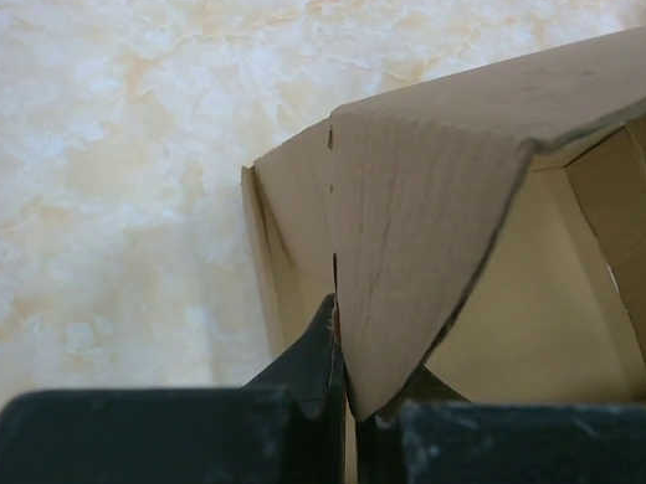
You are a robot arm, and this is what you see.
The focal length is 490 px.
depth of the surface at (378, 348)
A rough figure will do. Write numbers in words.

Nine centimetres

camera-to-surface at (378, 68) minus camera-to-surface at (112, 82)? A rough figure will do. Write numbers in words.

Five centimetres

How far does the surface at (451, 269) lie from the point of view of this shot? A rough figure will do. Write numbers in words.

Seven centimetres

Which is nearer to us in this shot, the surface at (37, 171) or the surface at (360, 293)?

The surface at (360, 293)

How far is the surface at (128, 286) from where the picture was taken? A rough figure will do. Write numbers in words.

Twenty-nine centimetres

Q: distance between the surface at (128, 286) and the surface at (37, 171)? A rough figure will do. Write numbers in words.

Nine centimetres

